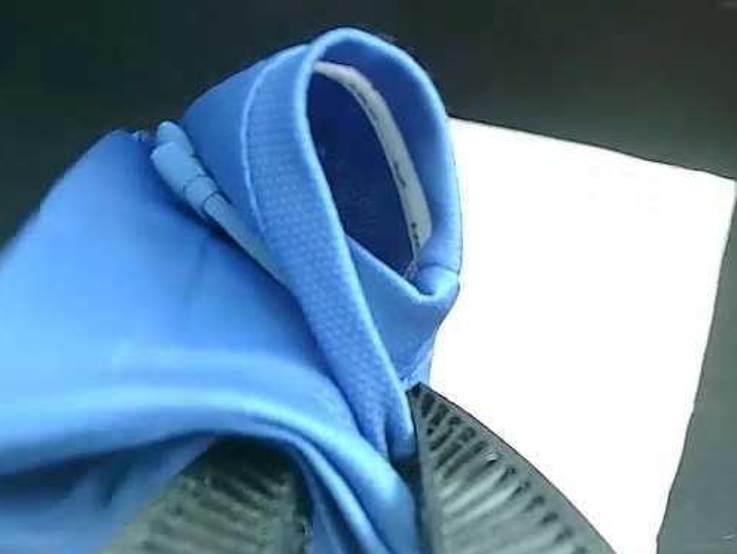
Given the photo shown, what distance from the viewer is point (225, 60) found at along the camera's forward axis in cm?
29.5

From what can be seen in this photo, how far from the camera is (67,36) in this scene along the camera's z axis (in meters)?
0.288

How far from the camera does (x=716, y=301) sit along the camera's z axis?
1.006ft

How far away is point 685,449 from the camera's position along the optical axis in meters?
0.293

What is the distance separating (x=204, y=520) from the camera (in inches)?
3.58

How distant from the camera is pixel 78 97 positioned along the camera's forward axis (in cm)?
28.4

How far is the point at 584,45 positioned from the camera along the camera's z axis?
1.052ft

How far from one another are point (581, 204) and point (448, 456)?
22.5 centimetres

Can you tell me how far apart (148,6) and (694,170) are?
0.846 feet

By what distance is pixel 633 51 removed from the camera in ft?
1.061

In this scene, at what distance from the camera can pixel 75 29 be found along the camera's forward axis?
28.8cm

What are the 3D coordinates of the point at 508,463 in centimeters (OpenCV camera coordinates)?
(2.1, 2.8, 10.1)

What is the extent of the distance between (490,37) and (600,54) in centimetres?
5.5

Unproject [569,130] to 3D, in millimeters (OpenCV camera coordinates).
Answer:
(93, -68, 312)

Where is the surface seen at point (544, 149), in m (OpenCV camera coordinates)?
(0.080, -0.058, 0.306)

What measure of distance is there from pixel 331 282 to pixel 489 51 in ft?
0.763

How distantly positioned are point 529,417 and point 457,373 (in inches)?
1.40

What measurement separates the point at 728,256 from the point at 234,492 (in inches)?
11.31
